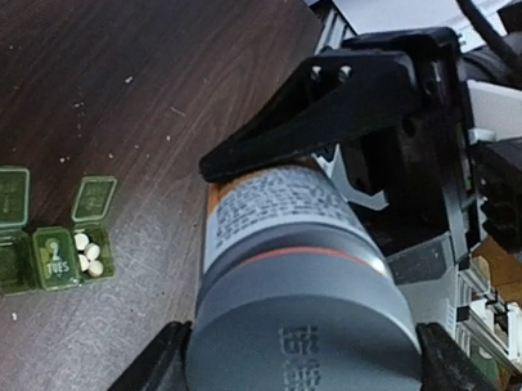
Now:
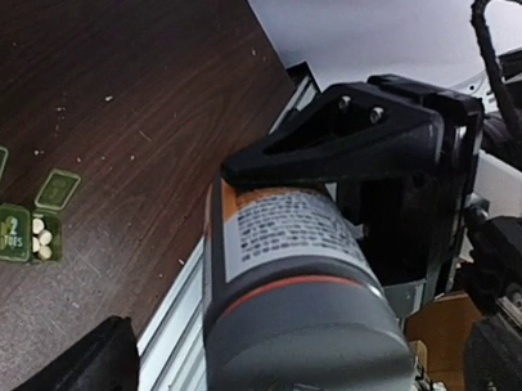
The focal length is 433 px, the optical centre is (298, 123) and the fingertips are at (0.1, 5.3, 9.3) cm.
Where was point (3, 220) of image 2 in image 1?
[42, 246]
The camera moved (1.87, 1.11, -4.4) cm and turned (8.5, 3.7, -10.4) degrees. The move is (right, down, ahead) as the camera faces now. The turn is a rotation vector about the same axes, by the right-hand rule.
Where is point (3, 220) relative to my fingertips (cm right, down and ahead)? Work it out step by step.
Same point in image 1: (42, 246)
Lens distortion: too large to triangulate
Depth: about 25.7 cm
Right of the camera: about -21.2 cm
Down from the camera: about 7.0 cm
From the fingertips = (right, down, depth) - fingertips = (-21.2, 7.0, 25.7) - (0.1, 5.3, 9.3) = (-21.3, 1.7, 16.4) cm
Would the fingertips close on that exact spot? no
